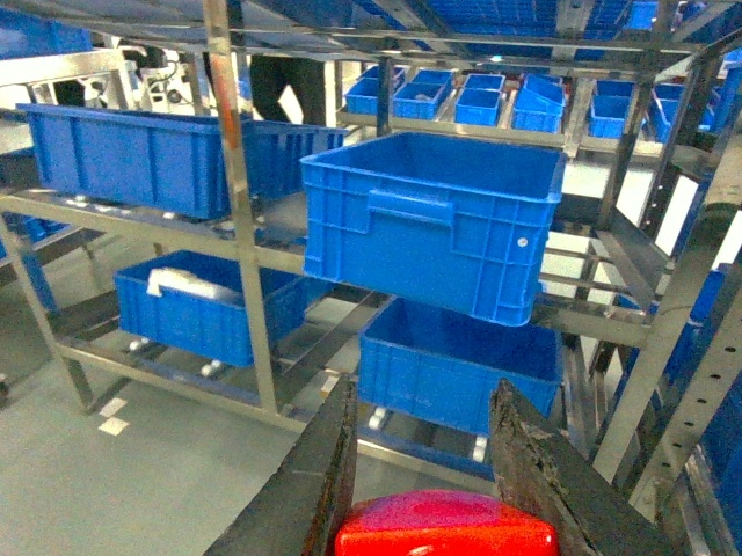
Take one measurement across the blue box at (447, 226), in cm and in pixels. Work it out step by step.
True size ≈ 30.3 cm
Endpoints: (307, 209), (546, 239)
Size in the image = sqrt((546 - 307)^2 + (239 - 209)^2) = 241 px
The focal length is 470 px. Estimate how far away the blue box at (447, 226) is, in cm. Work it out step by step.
Distance = focal length * true size / size in the image = 470 * 30.3 / 241 = 59.1 cm
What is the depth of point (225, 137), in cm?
71.8
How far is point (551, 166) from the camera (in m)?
0.87
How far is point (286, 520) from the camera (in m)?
0.06
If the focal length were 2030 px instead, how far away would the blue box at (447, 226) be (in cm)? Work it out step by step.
Distance = focal length * true size / size in the image = 2030 * 30.3 / 241 = 255.2 cm
